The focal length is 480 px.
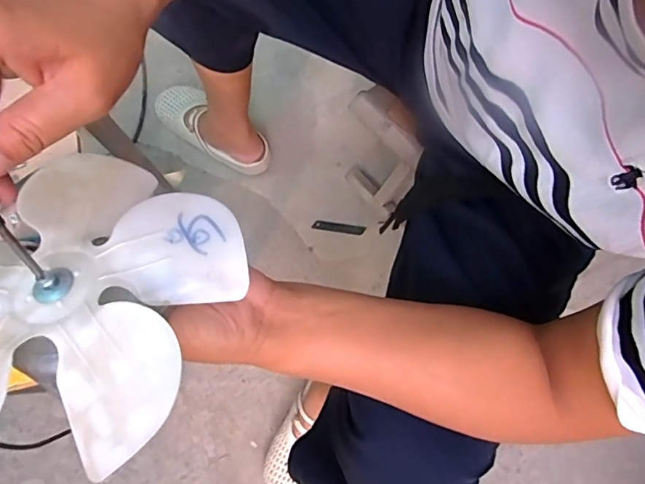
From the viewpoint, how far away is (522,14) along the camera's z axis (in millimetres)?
243

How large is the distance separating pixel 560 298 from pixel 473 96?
0.242 m

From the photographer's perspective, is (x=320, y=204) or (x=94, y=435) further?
(x=320, y=204)

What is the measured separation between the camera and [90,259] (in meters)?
0.260

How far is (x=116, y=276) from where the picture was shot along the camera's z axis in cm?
25.4

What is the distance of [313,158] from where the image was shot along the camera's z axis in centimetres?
94.5

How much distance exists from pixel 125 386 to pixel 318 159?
76.0 centimetres

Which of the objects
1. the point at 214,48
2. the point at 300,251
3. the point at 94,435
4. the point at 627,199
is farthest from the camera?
the point at 300,251

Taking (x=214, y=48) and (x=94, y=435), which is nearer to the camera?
(x=94, y=435)

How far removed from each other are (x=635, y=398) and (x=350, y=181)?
70.2 centimetres

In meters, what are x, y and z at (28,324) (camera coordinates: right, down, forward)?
(-0.144, 0.040, 0.242)

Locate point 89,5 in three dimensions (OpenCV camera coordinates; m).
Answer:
(-0.108, -0.110, 0.223)

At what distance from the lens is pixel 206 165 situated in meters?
0.939

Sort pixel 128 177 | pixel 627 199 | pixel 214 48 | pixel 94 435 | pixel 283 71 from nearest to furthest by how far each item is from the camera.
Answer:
pixel 94 435 < pixel 627 199 < pixel 128 177 < pixel 214 48 < pixel 283 71

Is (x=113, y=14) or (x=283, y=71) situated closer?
(x=113, y=14)

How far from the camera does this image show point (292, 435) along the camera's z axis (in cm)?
76.1

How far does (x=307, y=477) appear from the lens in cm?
49.8

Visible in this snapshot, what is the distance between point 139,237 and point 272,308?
0.093 metres

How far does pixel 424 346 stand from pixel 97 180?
0.766ft

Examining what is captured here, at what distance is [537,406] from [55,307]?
0.291m

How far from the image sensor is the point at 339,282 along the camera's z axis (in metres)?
0.869

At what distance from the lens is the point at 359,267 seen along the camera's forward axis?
88.0 centimetres

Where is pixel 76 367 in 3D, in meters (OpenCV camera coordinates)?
(-0.116, 0.059, 0.234)
